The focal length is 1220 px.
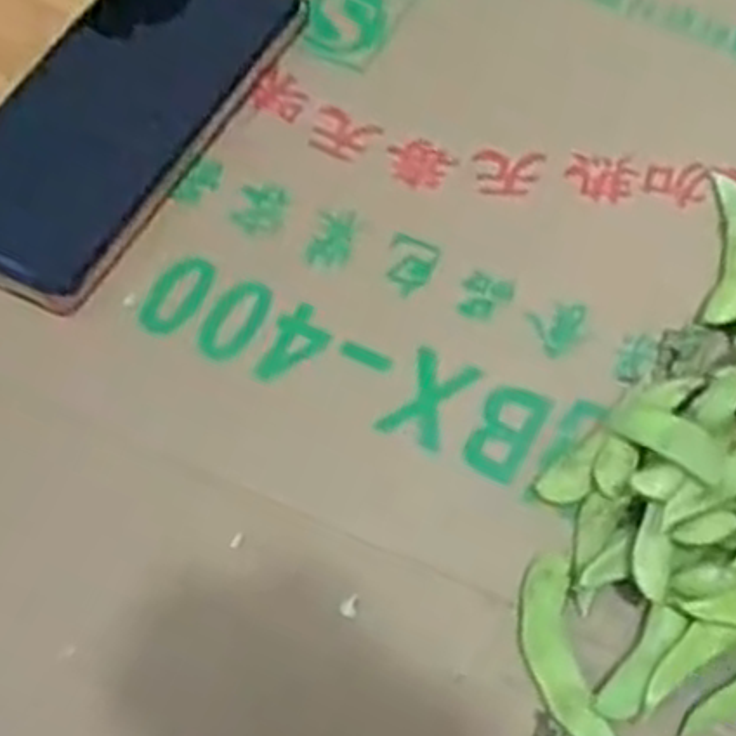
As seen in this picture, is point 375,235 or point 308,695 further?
point 375,235

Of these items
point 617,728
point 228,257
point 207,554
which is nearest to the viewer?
point 617,728

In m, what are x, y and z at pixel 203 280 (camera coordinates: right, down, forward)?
(-0.057, -0.030, 0.456)

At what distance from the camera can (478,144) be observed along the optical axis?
0.478 metres

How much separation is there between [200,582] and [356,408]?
0.082 meters

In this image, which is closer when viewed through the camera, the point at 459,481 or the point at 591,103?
the point at 459,481

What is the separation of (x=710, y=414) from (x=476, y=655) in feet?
0.343

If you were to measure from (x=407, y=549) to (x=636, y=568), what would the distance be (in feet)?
0.251

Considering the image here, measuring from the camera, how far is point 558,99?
48.5 cm

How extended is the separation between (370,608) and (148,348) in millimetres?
125

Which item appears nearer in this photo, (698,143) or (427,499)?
(427,499)

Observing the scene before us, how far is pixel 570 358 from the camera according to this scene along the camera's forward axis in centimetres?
42.7

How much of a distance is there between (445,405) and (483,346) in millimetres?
27

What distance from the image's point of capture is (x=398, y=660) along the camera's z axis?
14.62 inches

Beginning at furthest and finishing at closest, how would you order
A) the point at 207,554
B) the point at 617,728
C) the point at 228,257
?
the point at 228,257 > the point at 207,554 > the point at 617,728

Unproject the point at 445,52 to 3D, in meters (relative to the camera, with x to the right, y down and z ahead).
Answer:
(0.032, -0.122, 0.505)

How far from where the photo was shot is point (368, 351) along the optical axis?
17.31 inches

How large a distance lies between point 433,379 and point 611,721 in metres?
0.135

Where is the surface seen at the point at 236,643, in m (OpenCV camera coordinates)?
(-0.040, 0.085, 0.376)

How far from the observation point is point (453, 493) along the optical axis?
40.4 centimetres

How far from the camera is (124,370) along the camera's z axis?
431 millimetres

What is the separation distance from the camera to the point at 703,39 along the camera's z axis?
19.60 inches

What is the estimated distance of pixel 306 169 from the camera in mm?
483
